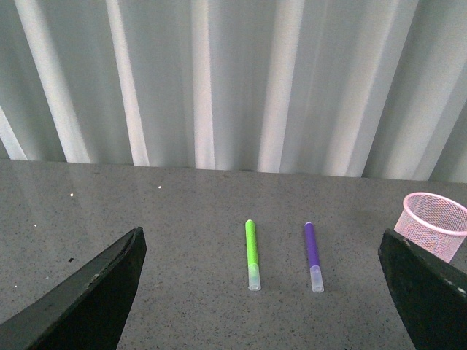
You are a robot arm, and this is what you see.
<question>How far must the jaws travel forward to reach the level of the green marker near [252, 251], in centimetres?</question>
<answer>25.2 cm in the pointing direction.</answer>
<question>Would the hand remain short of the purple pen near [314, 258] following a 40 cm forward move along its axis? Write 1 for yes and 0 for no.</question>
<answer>0</answer>
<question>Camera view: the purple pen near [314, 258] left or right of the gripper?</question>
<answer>Right!</answer>
